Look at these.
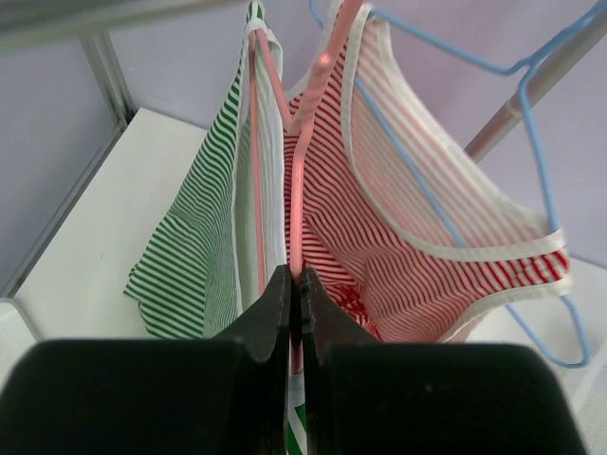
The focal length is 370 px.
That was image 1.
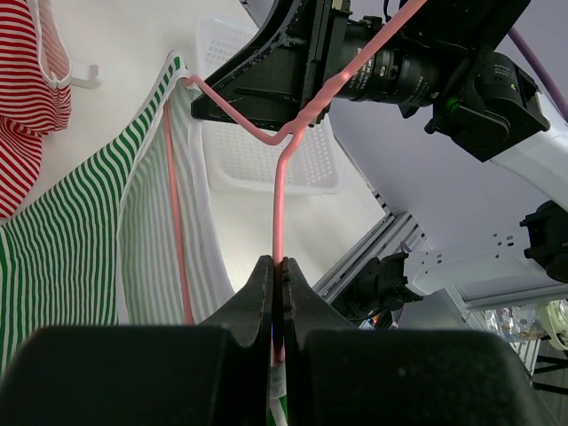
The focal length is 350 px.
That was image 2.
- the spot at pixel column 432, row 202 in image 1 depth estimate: 33.4 centimeters
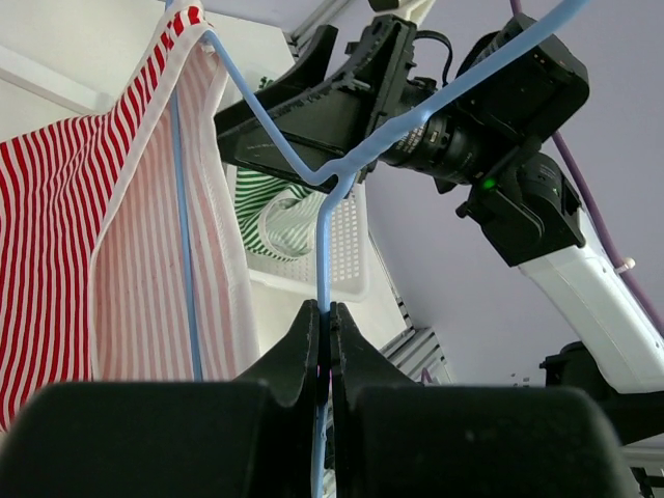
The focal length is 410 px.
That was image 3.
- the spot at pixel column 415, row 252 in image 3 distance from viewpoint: 90.6 centimeters
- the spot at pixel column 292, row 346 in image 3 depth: 9.5 centimeters
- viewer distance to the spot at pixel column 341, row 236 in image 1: 46.4 centimeters
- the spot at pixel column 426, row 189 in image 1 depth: 33.5 centimeters
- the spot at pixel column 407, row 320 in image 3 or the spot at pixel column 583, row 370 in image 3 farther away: The spot at pixel column 407, row 320 in image 3
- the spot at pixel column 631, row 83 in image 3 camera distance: 59.9 centimeters
